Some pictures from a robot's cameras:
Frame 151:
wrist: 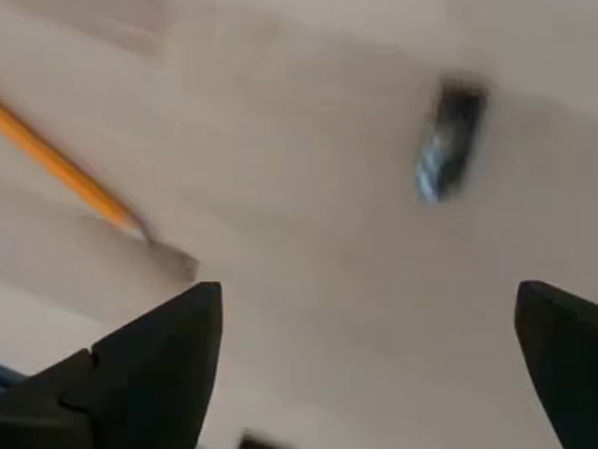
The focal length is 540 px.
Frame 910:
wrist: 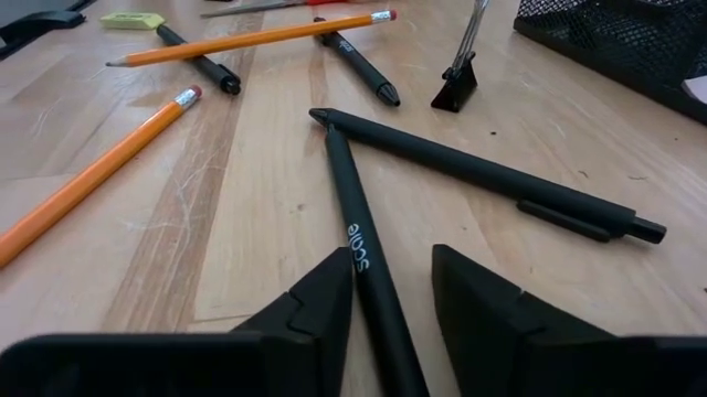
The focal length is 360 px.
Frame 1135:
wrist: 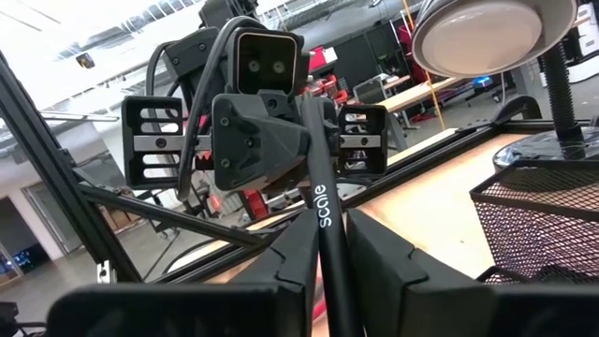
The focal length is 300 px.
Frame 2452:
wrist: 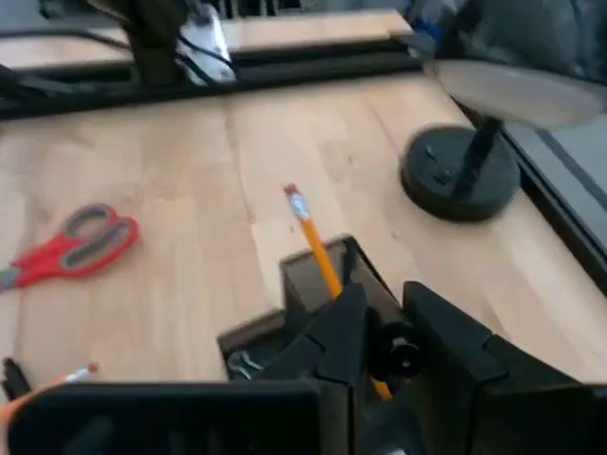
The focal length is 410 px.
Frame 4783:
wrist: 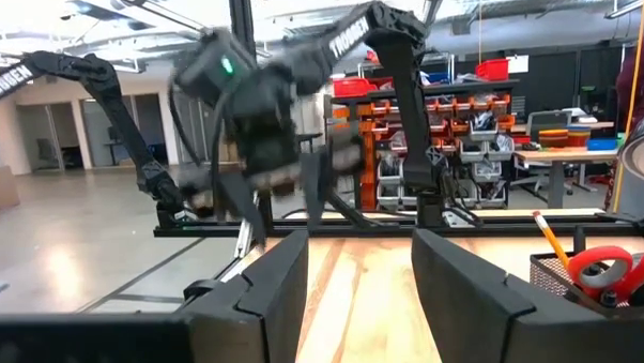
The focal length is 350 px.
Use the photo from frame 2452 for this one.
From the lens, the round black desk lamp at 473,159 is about 41.8cm away.
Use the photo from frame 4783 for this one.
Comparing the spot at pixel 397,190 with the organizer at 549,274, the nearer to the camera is the organizer at 549,274.
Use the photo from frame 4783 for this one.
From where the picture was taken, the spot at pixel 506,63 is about 217.7cm away.
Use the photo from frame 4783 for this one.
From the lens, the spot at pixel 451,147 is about 217.4cm away.
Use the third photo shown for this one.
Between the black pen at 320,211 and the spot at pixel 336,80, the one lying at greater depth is the spot at pixel 336,80.
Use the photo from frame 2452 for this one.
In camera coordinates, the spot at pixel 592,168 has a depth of 171.2cm.
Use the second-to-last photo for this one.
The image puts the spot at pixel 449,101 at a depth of 52.2cm.
